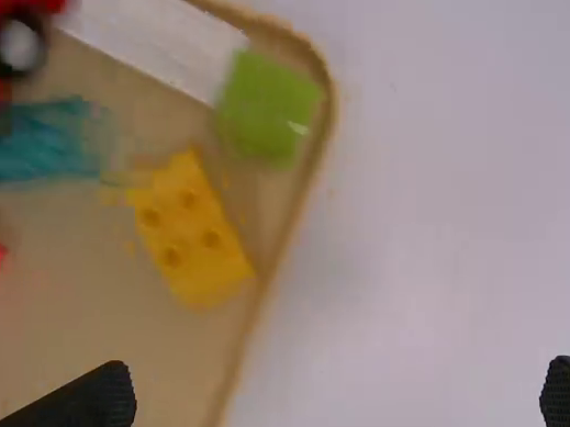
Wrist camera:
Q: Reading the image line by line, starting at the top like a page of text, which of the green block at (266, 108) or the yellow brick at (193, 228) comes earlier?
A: the green block
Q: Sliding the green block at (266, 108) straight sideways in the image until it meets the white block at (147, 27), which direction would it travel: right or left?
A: left
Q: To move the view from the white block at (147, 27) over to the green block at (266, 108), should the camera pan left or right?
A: right
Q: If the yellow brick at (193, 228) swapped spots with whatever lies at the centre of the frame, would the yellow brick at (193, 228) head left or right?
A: right
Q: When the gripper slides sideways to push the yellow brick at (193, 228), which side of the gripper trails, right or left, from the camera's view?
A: right
